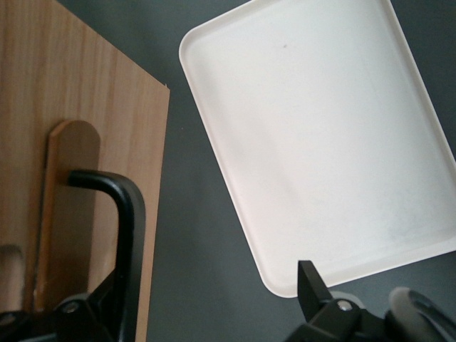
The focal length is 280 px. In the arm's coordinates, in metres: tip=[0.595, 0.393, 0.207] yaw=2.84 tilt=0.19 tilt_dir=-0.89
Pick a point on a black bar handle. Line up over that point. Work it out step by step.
Black bar handle: pixel (132, 235)
Spot straight below the gripper: (251, 206)
Offset right in the picture ≈ -0.022 m
Offset up in the picture ≈ 0.029 m (measured in the arm's xy plane; from this camera angle, the point appears below the landing spot)
Picture right, in the arm's axes = (cos(yaw), sin(yaw)) = (cos(2.84), sin(2.84)) = (-0.955, 0.297)
Picture up, in the arm's axes = (-sin(yaw), cos(yaw)) = (-0.297, -0.955)
Move = offset right × picture right + offset up × picture up = -0.022 × (-0.955, 0.297) + 0.029 × (-0.297, -0.955) = (0.012, -0.034) m
Goal = tip + move = (0.595, 0.393) + (0.012, -0.034) = (0.607, 0.359) m
Length of the move = √(0.012² + (-0.034)²) = 0.036 m
Already lined up (within 0.02 m)? 0.036 ≥ 0.02, so no
